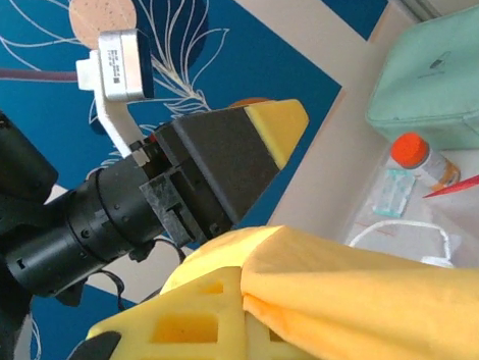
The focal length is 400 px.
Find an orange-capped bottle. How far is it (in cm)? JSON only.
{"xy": [411, 151], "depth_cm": 59.6}
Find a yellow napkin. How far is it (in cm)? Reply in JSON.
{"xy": [405, 324], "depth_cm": 5.3}
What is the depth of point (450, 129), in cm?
61.1
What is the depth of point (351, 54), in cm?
79.9
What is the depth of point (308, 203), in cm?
79.4
